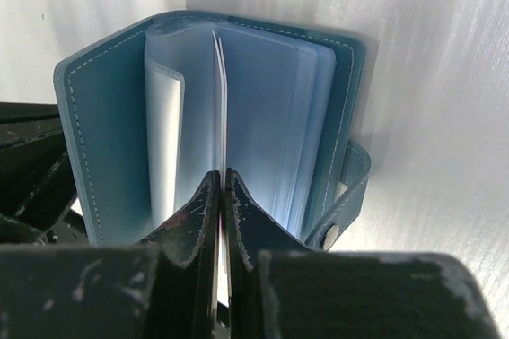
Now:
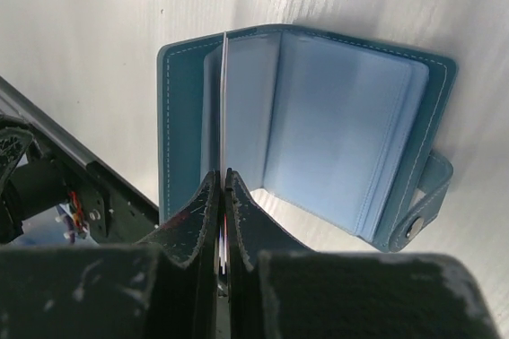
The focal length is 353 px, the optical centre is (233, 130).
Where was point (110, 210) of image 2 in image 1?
[54, 236]
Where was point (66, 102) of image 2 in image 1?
out of view
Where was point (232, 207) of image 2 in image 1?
on the gripper
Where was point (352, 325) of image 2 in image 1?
on the gripper
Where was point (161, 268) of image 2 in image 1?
on the gripper
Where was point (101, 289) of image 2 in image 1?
on the gripper
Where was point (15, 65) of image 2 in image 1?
out of view
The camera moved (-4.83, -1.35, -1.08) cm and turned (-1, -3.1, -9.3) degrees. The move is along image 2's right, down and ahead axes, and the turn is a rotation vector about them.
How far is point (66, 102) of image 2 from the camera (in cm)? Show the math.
Same point in image 1: out of view, so can't triangulate
Estimated depth ~ 39.0 cm
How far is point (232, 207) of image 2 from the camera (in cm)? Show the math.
Same point in image 1: it moves with the camera, so can't triangulate
Estimated depth ~ 10.1 cm
